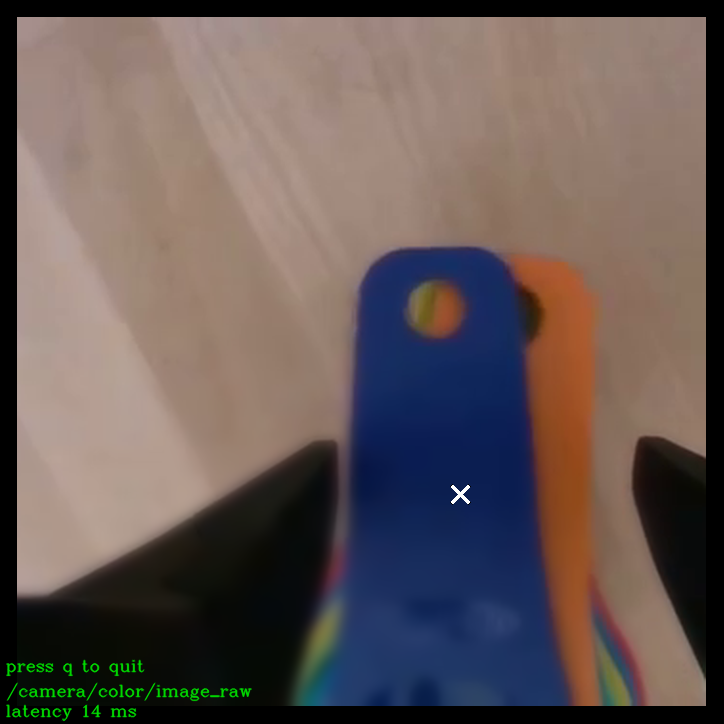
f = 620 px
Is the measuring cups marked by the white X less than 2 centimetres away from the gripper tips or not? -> yes
